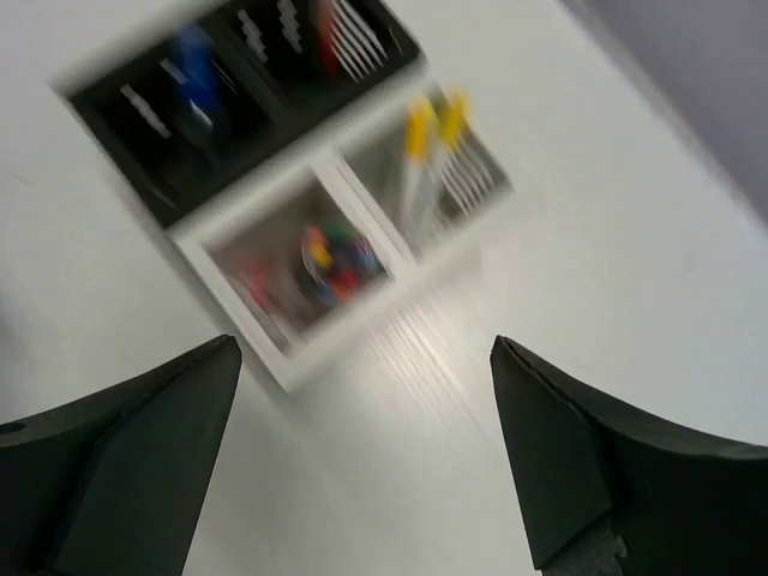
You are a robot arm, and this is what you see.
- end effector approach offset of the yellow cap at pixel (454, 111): 173 millimetres.
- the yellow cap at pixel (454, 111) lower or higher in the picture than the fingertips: Higher.
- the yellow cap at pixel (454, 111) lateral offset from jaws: Right by 46 millimetres.
